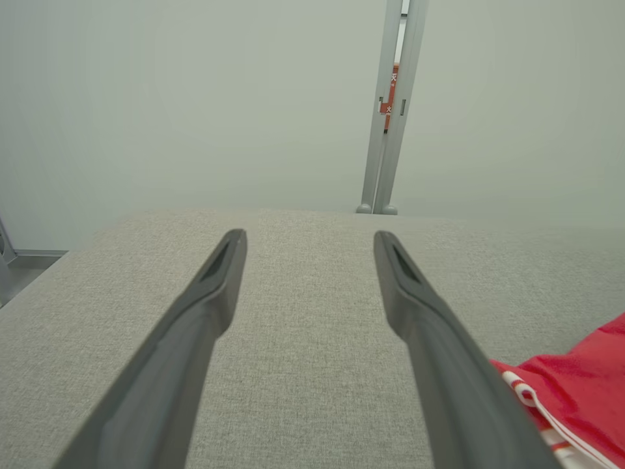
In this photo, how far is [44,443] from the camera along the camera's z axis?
0.19m

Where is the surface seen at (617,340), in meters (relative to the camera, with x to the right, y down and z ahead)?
(0.237, 0.082, 0.247)

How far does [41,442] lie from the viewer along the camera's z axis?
0.19 meters

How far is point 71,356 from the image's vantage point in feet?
0.81

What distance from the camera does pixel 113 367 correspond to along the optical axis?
242 millimetres

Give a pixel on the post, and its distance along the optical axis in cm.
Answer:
(386, 171), 79.8 cm

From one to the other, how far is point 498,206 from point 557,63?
0.35m

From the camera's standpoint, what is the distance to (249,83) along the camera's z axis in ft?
2.23

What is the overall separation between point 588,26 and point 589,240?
0.52m

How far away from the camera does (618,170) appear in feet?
2.66

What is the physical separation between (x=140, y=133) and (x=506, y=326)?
789 mm

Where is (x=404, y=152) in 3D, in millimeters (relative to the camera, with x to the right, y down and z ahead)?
(224, -201, 773)

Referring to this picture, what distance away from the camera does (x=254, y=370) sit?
246 millimetres

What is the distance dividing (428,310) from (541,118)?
2.906 feet

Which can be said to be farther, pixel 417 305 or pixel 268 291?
pixel 268 291

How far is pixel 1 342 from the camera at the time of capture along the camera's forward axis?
0.26 metres

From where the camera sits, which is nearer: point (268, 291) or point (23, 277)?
point (268, 291)

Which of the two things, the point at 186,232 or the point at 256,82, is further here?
the point at 256,82
